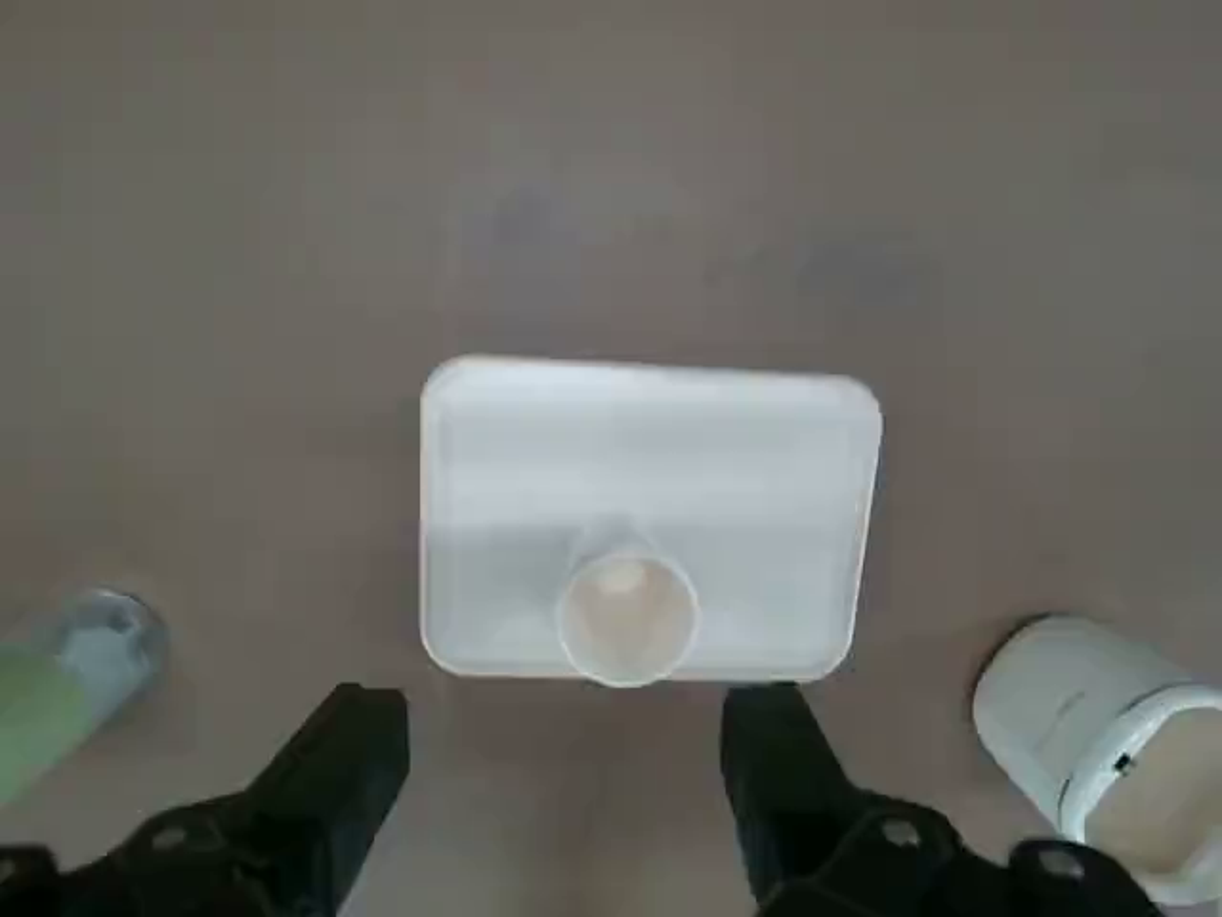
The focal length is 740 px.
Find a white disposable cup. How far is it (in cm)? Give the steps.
Location: (625, 610)
Endpoints: (564, 587), (695, 631)
Span in the image = √((695 - 564)² + (631 - 587)²) = 138 px
Real span ≈ 9.3 cm
Distance from the camera = focal length × real span / span in the image = 740 × 9.3 / 138 = 49.9 cm
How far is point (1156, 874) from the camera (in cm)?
46.4
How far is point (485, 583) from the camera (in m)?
0.50
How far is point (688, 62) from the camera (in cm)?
44.4
